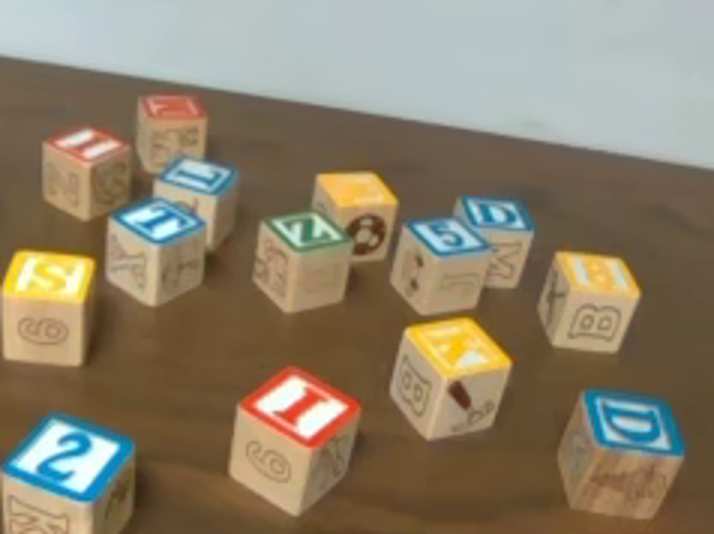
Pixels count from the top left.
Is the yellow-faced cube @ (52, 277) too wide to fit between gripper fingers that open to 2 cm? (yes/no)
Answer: Yes
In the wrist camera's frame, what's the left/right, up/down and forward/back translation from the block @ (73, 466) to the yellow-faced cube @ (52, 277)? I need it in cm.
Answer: left: 2.3, up: 6.0, forward: 7.4
